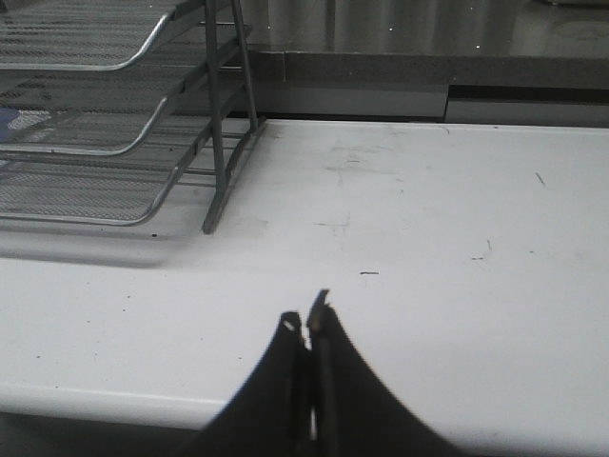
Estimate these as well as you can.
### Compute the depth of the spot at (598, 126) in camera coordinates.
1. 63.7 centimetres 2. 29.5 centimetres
1

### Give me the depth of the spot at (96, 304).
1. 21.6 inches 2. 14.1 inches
2

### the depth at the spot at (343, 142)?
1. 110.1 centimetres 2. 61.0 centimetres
2

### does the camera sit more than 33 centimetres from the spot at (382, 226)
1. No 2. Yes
2

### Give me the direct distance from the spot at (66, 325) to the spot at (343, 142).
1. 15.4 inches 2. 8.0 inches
1

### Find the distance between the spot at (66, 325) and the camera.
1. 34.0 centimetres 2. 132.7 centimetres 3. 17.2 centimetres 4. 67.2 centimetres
1

